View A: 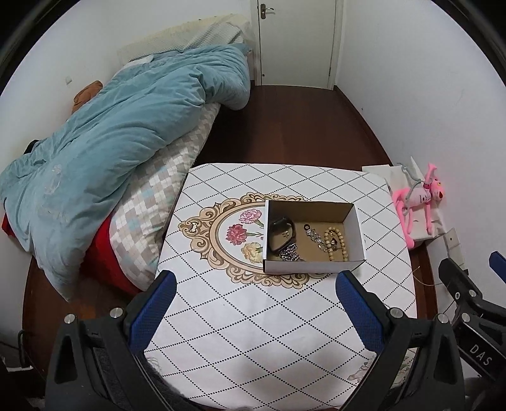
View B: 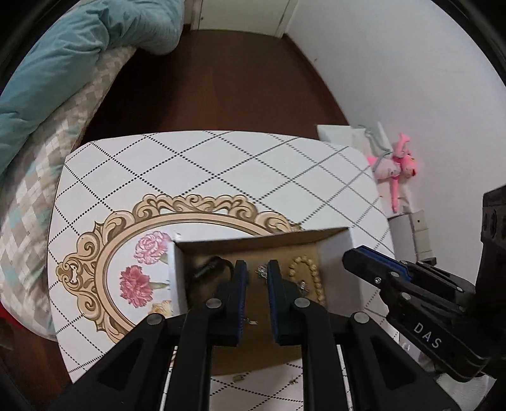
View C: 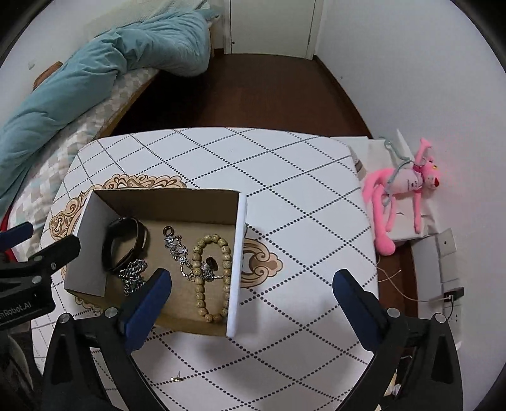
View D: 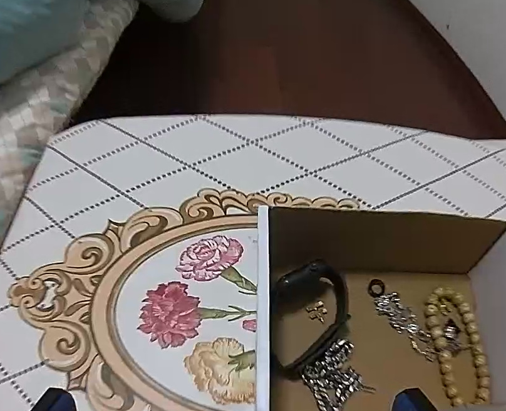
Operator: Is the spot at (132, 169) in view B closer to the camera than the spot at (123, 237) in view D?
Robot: Yes.
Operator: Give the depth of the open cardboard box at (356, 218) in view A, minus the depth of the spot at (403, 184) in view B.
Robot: -30.4 centimetres.
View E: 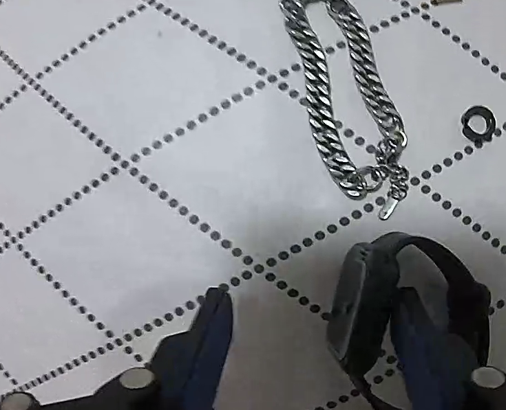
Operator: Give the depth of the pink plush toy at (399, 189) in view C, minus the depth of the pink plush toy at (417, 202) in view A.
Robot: -14.1 centimetres.
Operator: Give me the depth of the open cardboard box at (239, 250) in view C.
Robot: Approximately 14.7 centimetres.
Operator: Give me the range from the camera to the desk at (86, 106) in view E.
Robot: Approximately 15.9 centimetres.
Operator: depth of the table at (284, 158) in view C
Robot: Approximately 28.1 centimetres.
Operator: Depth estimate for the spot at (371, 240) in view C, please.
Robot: Approximately 22.6 centimetres.
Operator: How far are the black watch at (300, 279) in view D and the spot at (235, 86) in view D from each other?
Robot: Approximately 105.2 centimetres.
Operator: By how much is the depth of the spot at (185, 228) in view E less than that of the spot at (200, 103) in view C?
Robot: 91.0 centimetres.
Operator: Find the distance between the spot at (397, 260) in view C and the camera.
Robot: Approximately 64.4 centimetres.
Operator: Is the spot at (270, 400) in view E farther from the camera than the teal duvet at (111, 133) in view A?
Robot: No.
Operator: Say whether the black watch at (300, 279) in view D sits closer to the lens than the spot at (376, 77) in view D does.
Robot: Yes.
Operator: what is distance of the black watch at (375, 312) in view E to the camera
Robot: Approximately 11.4 centimetres.
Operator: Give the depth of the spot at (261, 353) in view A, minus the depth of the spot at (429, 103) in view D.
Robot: -93.8 centimetres.
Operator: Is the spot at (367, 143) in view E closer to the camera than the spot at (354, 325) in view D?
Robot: Yes.
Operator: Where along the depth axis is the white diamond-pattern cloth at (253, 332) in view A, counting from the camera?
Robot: Approximately 29.8 centimetres.
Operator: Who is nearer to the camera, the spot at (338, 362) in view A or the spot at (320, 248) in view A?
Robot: The spot at (338, 362) in view A.
